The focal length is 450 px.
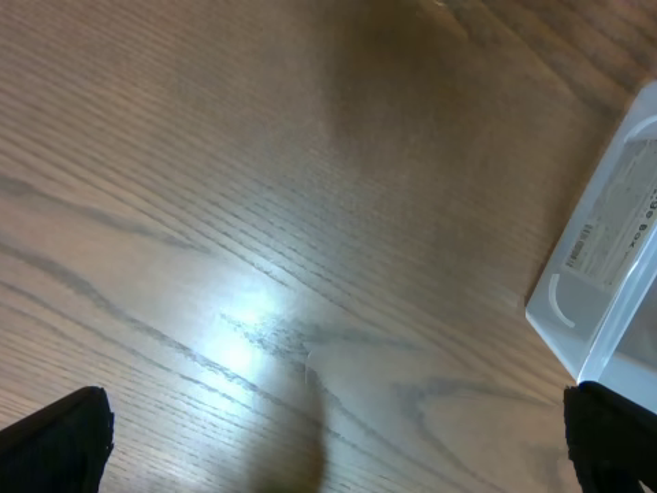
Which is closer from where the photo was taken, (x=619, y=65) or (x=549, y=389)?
(x=619, y=65)

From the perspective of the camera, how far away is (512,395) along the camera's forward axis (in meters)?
0.298

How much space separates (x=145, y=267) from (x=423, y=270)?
176 mm

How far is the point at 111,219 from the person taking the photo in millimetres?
281

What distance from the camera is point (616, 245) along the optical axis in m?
0.205

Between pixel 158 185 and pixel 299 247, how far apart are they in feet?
0.305

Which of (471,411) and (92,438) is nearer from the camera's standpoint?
(92,438)

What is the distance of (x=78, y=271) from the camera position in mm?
288

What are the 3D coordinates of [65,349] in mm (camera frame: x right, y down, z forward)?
(-173, 68, 299)

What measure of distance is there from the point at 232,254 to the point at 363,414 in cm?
14.0

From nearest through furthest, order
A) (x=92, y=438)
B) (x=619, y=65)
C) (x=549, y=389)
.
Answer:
(x=92, y=438) < (x=619, y=65) < (x=549, y=389)

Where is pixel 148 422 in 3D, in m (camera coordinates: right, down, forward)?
(-0.123, 0.120, 0.309)

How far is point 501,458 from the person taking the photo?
0.308 m

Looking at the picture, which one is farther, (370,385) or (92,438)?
(370,385)

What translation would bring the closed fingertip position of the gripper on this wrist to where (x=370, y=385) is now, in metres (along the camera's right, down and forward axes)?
(0.024, 0.060, 0.204)

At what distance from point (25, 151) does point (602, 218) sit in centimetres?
33.5

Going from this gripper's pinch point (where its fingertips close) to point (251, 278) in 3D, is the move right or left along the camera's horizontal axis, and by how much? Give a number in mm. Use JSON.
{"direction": "left", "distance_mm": 53}

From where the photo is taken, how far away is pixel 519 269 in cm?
28.0

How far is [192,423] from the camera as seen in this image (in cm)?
30.8

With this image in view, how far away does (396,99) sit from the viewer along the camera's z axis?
0.857ft

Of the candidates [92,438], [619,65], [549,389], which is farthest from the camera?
[549,389]

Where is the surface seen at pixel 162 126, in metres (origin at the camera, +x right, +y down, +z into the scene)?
(-0.098, -0.071, 0.269)

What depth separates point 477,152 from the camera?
10.48 inches

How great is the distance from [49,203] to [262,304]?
0.469 feet

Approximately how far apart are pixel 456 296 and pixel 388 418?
98mm

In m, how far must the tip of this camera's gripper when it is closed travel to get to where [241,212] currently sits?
0.199

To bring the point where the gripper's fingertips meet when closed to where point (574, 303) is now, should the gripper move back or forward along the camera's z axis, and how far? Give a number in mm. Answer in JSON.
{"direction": "forward", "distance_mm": 128}
